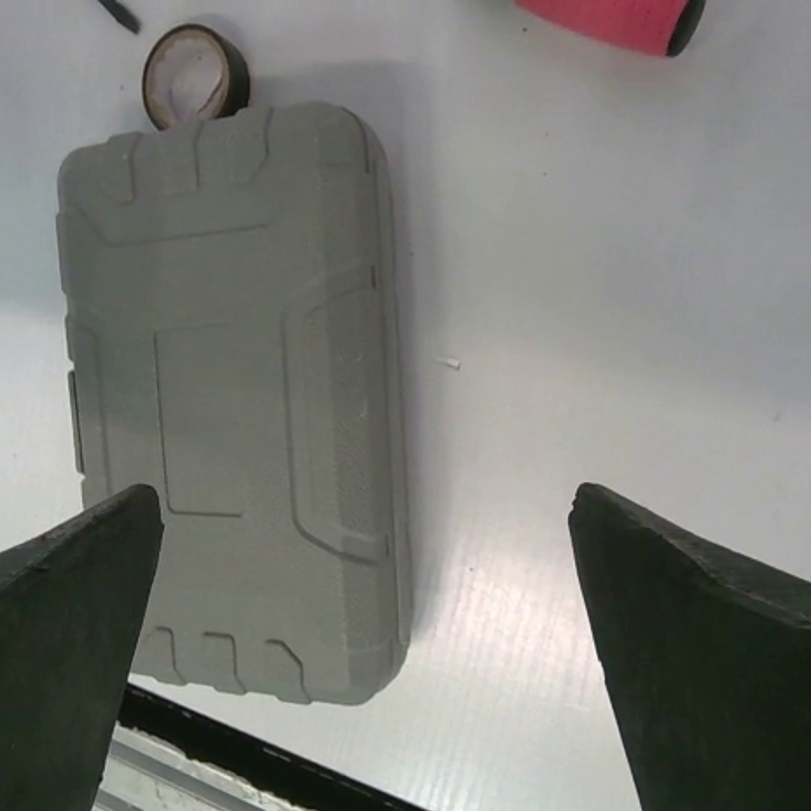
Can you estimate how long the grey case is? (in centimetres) 19.2
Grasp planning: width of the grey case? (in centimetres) 11.9
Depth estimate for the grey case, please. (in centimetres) 22.0
